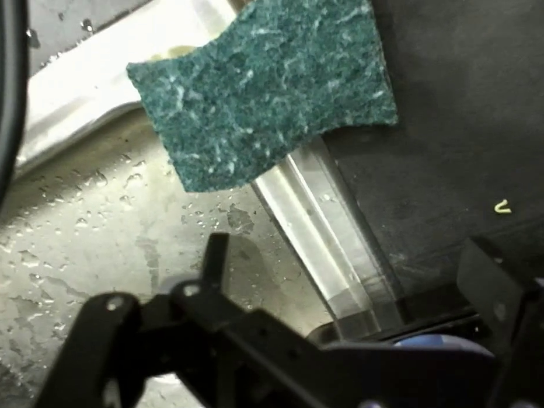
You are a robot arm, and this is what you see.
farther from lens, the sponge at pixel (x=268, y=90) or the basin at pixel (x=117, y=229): The basin.
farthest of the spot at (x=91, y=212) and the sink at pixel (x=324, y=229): The spot at (x=91, y=212).
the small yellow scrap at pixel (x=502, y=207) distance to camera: 9.5 inches.
